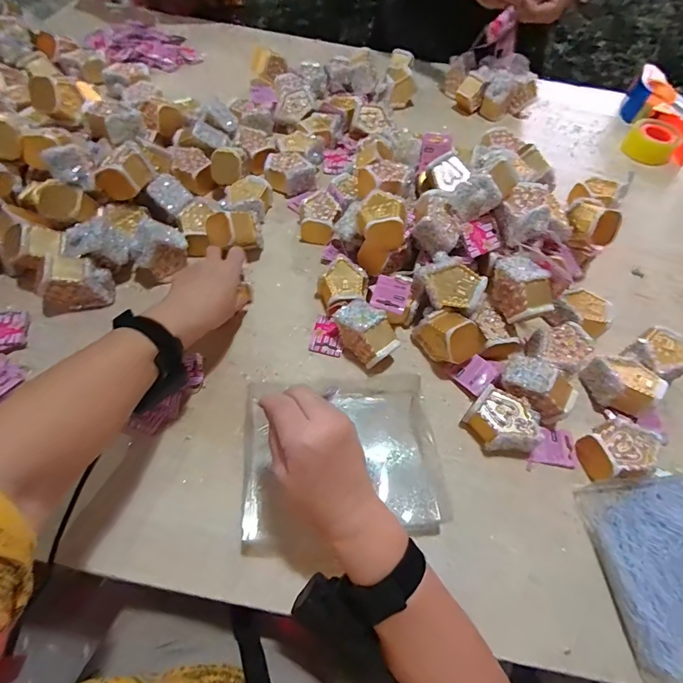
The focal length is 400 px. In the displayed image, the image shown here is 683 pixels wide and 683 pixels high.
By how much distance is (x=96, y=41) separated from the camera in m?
0.855

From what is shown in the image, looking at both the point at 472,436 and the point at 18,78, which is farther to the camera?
the point at 18,78

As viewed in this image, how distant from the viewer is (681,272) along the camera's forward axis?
0.667 meters

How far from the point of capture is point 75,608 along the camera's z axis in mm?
961

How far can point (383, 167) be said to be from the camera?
0.601 metres

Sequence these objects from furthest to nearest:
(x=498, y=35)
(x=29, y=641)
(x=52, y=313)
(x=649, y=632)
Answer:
(x=29, y=641) → (x=498, y=35) → (x=52, y=313) → (x=649, y=632)

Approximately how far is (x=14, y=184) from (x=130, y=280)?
20.9 cm

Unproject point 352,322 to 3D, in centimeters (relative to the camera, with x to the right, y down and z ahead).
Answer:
(1.3, -2.4, 49.6)

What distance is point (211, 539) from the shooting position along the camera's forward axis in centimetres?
41.0

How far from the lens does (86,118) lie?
0.614m

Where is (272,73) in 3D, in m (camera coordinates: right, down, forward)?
(-0.141, -0.552, 0.816)

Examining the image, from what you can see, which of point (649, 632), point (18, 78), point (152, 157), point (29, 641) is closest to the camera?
point (649, 632)

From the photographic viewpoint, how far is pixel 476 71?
0.839 meters

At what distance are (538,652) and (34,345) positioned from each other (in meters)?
0.673

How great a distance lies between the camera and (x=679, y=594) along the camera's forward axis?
1.315 ft

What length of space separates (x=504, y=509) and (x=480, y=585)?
8.4 centimetres

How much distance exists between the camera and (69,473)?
29.9 centimetres

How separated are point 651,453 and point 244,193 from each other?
0.641 metres

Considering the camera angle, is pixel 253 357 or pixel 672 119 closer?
pixel 253 357

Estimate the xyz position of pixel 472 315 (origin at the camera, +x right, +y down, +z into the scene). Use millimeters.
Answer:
(176, -35, 533)

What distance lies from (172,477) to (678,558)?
0.545 metres

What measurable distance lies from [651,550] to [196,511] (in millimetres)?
484

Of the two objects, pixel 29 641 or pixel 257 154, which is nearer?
pixel 257 154
